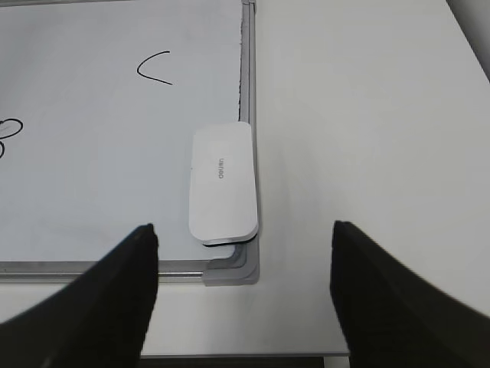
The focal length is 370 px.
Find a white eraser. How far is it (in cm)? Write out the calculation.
Pixel: (223, 218)
Edges: (190, 185), (254, 181)
Apparent size = √((254 − 190)² + (185 − 181)²) = 64 px
Real size ≈ 5.8 cm
Distance = focal length × real size ÷ apparent size = 370 × 5.8 ÷ 64 = 33.5 cm
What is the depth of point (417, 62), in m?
0.473
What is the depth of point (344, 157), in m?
0.396
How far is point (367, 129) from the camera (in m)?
0.415
